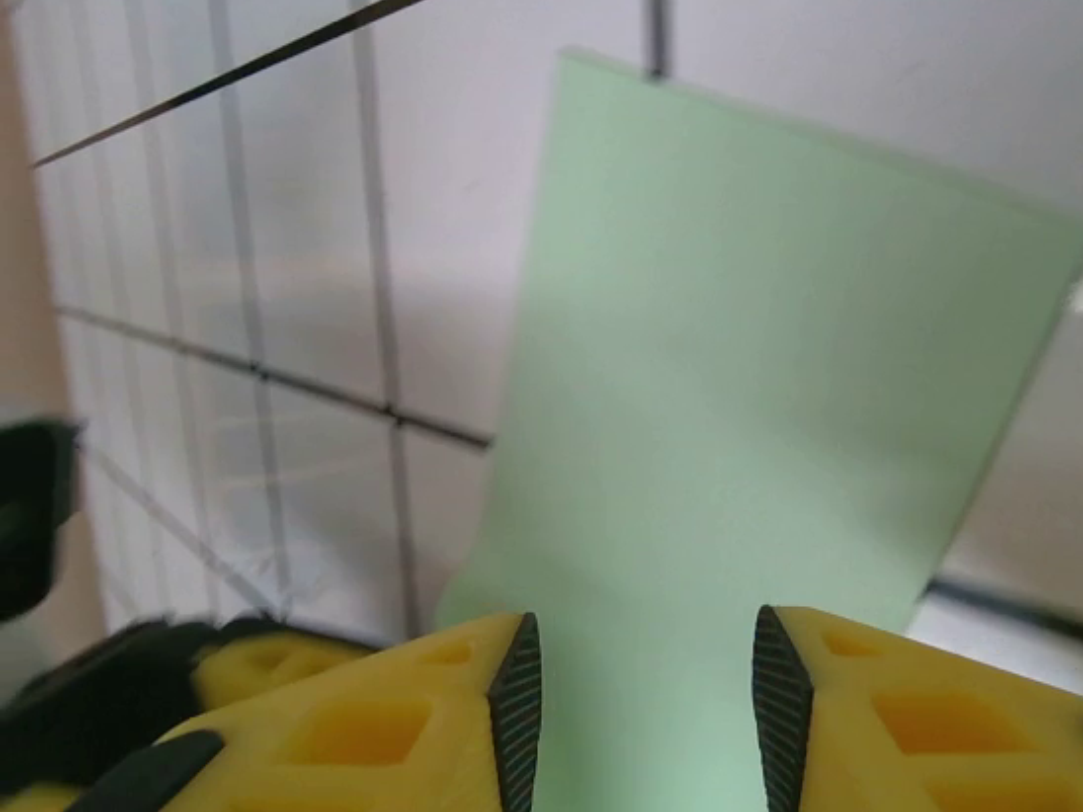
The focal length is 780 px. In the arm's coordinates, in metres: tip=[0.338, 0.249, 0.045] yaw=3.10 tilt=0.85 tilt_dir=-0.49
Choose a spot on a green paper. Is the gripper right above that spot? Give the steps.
Green paper: at (787, 323)
Spot straight below the gripper: (815, 565)
Gap right in the picture ≈ -0.004 m
Gap up in the picture ≈ 0.036 m
Picture right, in the arm's axes = (cos(yaw), sin(yaw)) = (cos(3.10), sin(3.10)) = (-0.999, 0.042)
Picture up, in the arm's axes = (-sin(yaw), cos(yaw)) = (-0.042, -0.999)
Move = gap right * picture right + gap up * picture up = -0.004 * (-0.999, 0.042) + 0.036 * (-0.042, -0.999) = (0.002, -0.036) m
Target = tip + move = (0.338, 0.249) + (0.002, -0.036) = (0.340, 0.213) m
Distance to move = sqrt(0.002^2 + (-0.036)^2) = 0.036 m
Lined up (within 0.02 m)? 0.036 >= 0.02, so no
